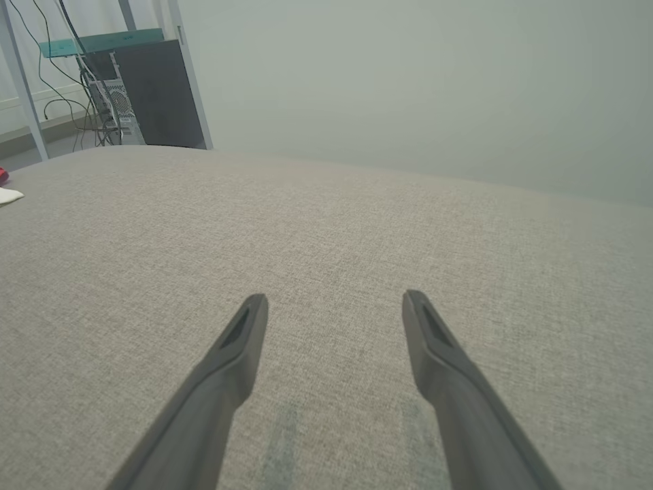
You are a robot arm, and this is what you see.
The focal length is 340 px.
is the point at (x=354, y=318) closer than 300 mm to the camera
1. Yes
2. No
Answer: 1
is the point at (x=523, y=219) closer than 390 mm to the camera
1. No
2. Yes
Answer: 2
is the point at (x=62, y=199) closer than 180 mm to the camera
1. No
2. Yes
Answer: 1
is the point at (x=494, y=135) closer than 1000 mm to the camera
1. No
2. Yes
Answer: 2
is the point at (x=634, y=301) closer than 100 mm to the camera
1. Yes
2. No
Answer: 2
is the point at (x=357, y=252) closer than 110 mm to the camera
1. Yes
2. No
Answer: 2
